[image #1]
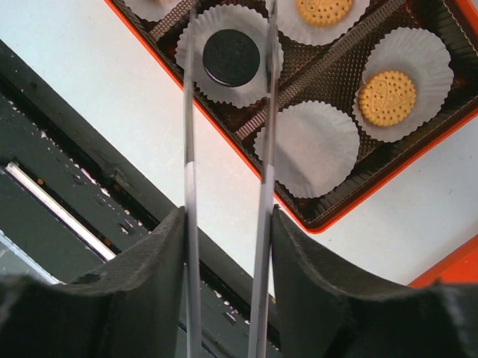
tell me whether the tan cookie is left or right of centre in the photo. right
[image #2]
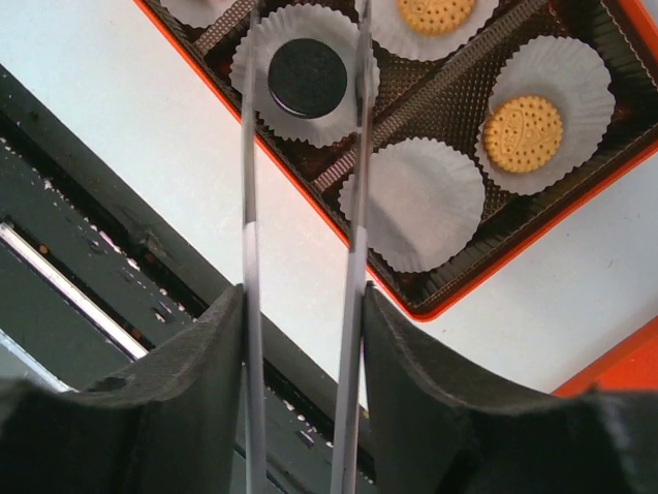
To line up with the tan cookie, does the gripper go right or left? right
